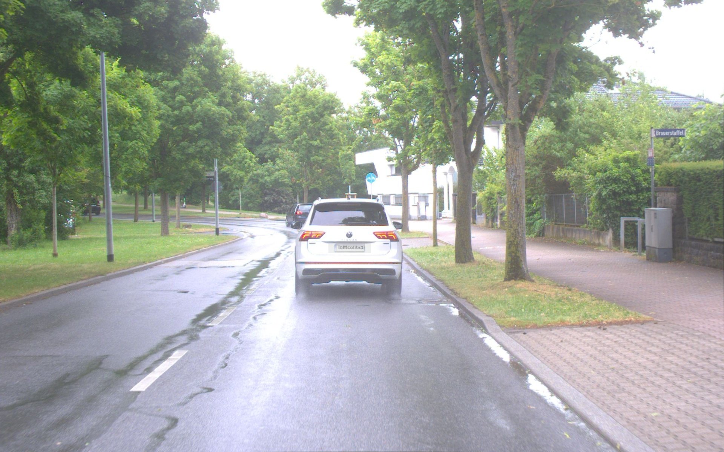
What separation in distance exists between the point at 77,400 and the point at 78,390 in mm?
541

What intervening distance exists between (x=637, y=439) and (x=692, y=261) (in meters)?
18.9

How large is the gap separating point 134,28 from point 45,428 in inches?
739

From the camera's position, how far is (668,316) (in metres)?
15.5

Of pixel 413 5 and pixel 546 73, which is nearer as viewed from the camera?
pixel 546 73

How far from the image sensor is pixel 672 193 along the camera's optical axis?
29.3 metres

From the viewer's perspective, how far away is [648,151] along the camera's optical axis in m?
34.6

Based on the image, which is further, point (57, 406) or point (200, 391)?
point (200, 391)

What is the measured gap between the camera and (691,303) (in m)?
17.1

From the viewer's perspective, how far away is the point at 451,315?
56.8 ft

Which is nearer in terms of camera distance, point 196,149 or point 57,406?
point 57,406

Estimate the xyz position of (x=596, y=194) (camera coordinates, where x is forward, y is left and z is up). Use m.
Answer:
(39.55, -7.26, 0.81)

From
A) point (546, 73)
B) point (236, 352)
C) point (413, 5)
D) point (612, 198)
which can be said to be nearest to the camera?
point (236, 352)

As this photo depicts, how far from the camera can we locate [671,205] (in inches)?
1099

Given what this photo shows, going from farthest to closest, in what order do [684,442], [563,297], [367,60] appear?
[367,60] → [563,297] → [684,442]

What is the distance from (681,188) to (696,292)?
9.76 m

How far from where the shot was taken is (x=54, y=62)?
1243 inches

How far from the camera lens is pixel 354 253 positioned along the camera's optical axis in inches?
815

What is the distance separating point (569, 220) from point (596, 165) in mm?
6485

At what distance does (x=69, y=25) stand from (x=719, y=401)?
57.0 ft

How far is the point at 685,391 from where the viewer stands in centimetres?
999

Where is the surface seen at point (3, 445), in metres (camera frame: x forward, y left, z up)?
(8.09, 2.23, -1.40)

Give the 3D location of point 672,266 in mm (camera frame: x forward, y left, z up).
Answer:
(25743, -6227, -884)
